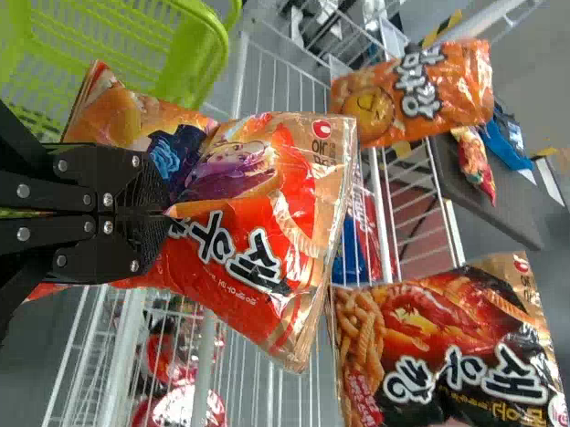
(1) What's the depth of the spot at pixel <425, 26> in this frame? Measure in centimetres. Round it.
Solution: 224cm.
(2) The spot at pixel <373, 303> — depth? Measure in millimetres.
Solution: 370mm.
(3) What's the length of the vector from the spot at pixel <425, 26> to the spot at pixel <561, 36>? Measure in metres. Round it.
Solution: 0.90m.
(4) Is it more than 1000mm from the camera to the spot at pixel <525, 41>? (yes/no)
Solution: Yes.
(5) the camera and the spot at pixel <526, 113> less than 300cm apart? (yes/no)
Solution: Yes.
